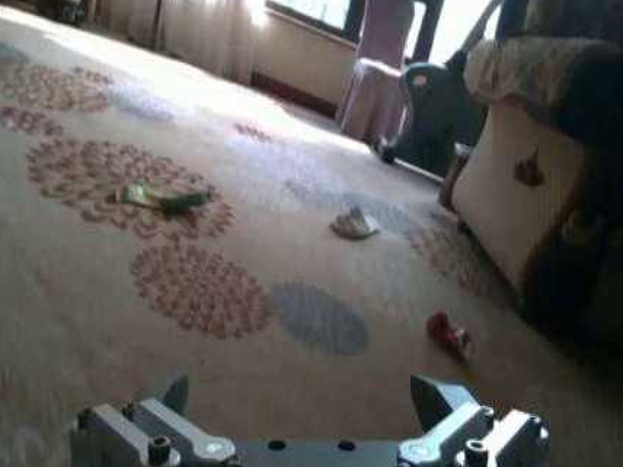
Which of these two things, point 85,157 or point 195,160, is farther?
point 195,160

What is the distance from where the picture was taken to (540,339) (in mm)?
1463

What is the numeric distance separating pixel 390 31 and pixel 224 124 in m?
1.921

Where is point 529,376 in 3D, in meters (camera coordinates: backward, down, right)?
(-1.228, 0.268, 0.542)

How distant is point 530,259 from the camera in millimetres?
1533

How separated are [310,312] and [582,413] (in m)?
0.681

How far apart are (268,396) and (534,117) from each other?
4.061ft

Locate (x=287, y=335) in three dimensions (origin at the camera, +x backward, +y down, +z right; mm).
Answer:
(-952, 153, -51)

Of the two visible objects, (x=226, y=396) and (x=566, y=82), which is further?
(x=566, y=82)

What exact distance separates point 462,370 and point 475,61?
130.8 cm

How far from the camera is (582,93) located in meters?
1.364

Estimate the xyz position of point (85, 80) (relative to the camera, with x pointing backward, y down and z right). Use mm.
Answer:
(-2045, -516, -1020)

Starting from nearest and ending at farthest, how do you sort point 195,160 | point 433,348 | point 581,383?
1. point 433,348
2. point 581,383
3. point 195,160

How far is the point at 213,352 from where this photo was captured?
32.19 inches

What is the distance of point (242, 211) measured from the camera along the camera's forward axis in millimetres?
1434

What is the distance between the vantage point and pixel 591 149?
1.433m

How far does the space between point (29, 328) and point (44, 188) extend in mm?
483

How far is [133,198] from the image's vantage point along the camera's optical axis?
3.907 feet

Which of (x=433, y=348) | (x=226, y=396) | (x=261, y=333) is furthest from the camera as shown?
(x=433, y=348)

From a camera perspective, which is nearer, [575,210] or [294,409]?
[294,409]

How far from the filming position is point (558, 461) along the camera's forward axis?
3.121ft

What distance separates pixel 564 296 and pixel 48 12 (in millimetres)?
3278

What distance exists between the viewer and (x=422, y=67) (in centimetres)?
304.2
